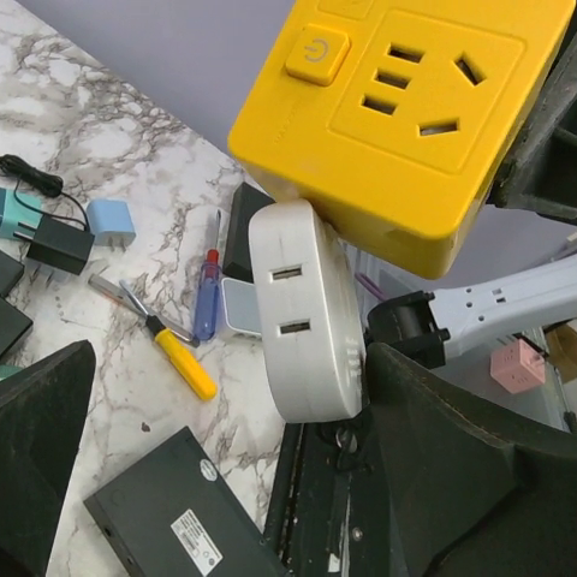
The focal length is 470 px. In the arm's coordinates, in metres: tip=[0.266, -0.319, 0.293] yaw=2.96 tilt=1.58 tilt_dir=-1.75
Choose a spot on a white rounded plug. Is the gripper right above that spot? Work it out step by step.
White rounded plug: pixel (313, 313)
Going straight down, the gripper lands at: (229, 354)
Offset right in the image ≈ -0.002 m
Offset up in the image ≈ -0.015 m (as if seen from straight overhead; perspective puts the point's pixel above the landing spot)
Image right, in the arm's axes = (cos(yaw), sin(yaw)) = (cos(2.96), sin(2.96)) = (-0.984, 0.181)
Image up, in the arm's axes = (-sin(yaw), cos(yaw)) = (-0.181, -0.984)
Move = offset right · image right + offset up · image up = -0.002 · (-0.984, 0.181) + (-0.015) · (-0.181, -0.984) = (0.005, 0.014) m
Goal = tip + move = (0.266, -0.319) + (0.005, 0.014) = (0.271, -0.305) m
Length of the move = √(0.005² + 0.014²) = 0.015 m
Lined up (within 0.02 m)? 0.015 < 0.02, so yes
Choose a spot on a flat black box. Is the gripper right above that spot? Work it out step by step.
Flat black box: pixel (180, 518)
Going straight down, the gripper lands at: (229, 354)
Offset right in the image ≈ 0.097 m (as if seen from straight overhead; perspective puts the point's pixel left of the landing spot)
Offset up in the image ≈ 0.023 m (as if seen from straight overhead; perspective puts the point's pixel below the landing spot)
Image right, in the arm's axes = (cos(yaw), sin(yaw)) = (cos(2.96), sin(2.96)) = (-0.984, 0.181)
Image up, in the arm's axes = (-sin(yaw), cos(yaw)) = (-0.181, -0.984)
Move = offset right · image right + offset up · image up = 0.097 · (-0.984, 0.181) + 0.023 · (-0.181, -0.984) = (-0.100, -0.005) m
Goal = tip + move = (0.266, -0.319) + (-0.100, -0.005) = (0.166, -0.324) m
Length of the move = √((-0.100)² + (-0.005)²) = 0.100 m
Lined up (within 0.02 m)? 0.100 ≥ 0.02, so no
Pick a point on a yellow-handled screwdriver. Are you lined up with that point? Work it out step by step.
Yellow-handled screwdriver: pixel (180, 362)
Going straight down, the gripper lands at: (229, 354)
Offset right in the image ≈ 0.086 m (as if seen from straight overhead; perspective puts the point's pixel left of the landing spot)
Offset up in the image ≈ 0.167 m
Image right, in the arm's axes = (cos(yaw), sin(yaw)) = (cos(2.96), sin(2.96)) = (-0.984, 0.181)
Image up, in the arm's axes = (-sin(yaw), cos(yaw)) = (-0.181, -0.984)
Move = offset right · image right + offset up · image up = 0.086 · (-0.984, 0.181) + 0.167 · (-0.181, -0.984) = (-0.115, -0.149) m
Goal = tip + move = (0.266, -0.319) + (-0.115, -0.149) = (0.151, -0.468) m
Length of the move = √((-0.115)² + (-0.149)²) = 0.188 m
Lined up (within 0.02 m)? 0.188 ≥ 0.02, so no
